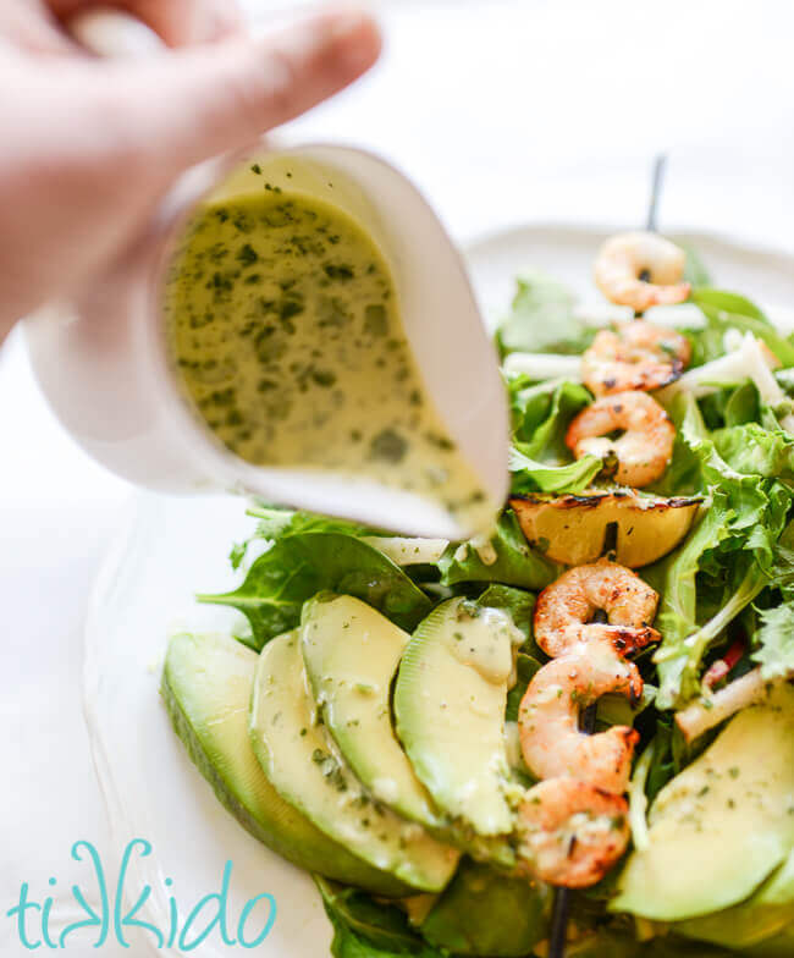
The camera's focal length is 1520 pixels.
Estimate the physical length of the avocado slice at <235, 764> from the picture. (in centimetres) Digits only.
9.7
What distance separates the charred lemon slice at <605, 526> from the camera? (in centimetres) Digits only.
48.2
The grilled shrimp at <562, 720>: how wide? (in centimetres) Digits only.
3.5
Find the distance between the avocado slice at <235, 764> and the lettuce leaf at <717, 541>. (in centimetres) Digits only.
16.0
